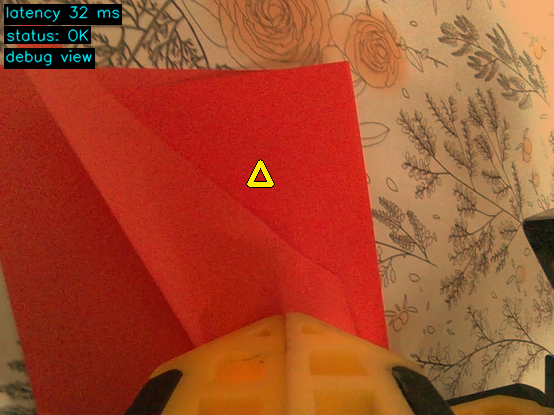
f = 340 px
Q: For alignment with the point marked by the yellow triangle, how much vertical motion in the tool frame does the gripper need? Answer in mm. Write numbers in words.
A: up: thirty-nine millimetres
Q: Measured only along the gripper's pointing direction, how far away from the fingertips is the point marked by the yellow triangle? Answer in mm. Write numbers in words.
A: twenty millimetres
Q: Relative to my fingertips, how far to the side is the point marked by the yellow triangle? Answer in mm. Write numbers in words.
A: left: seven millimetres
